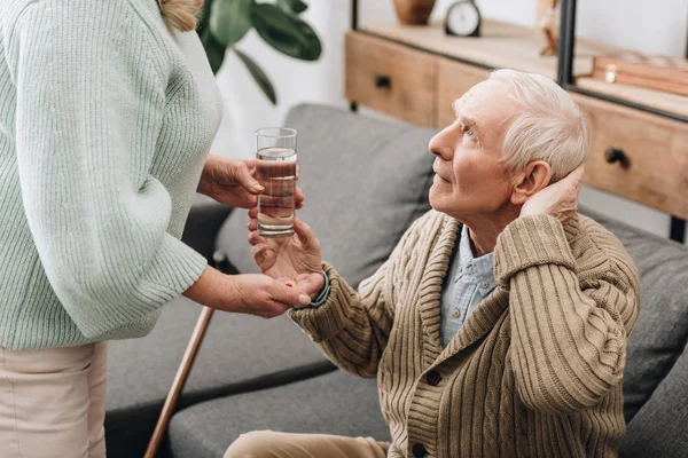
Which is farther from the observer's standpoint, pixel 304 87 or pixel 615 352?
pixel 304 87

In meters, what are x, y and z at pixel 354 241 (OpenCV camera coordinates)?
(0.03, 0.03, 2.46)

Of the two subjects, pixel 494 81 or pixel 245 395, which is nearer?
pixel 494 81

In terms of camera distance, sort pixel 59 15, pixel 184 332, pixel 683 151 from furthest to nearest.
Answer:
pixel 184 332
pixel 683 151
pixel 59 15

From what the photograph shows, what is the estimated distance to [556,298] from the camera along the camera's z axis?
54.5 inches

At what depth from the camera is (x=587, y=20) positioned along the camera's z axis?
113 inches

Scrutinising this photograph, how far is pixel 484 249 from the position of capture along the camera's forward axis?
164 cm

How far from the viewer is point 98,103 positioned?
3.94 ft

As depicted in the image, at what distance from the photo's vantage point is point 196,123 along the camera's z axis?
1.36 meters

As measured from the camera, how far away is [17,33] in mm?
1200

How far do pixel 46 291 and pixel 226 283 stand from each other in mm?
247

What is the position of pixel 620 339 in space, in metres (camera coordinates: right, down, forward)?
(0.39, 0.16, 1.39)

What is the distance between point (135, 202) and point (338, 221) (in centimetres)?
131

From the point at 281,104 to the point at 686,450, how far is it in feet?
8.18

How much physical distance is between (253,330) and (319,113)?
741 millimetres

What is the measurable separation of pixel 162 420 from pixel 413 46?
1521 mm

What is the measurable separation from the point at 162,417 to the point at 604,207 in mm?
1393

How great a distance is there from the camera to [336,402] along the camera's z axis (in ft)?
7.11

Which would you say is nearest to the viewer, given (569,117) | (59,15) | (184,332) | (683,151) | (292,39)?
(59,15)

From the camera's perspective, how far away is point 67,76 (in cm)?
119

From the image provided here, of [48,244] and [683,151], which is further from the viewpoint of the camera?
[683,151]

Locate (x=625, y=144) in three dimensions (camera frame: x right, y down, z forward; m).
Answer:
(0.65, -0.19, 2.26)

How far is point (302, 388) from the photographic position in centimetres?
225
